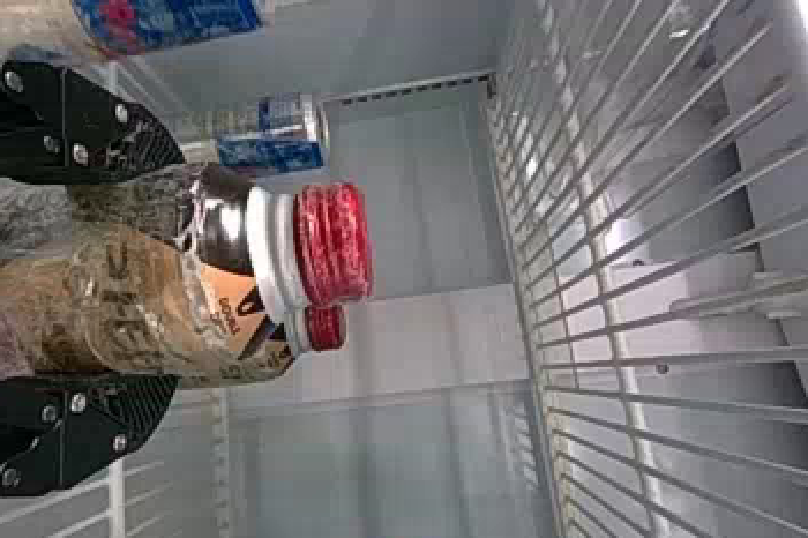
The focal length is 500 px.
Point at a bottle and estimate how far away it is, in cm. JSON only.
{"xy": [144, 275], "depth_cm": 11.9}
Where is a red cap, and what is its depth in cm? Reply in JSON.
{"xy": [333, 255], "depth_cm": 11.9}
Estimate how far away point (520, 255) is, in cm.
43.0
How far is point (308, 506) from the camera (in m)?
0.446
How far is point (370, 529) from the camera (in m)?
0.436
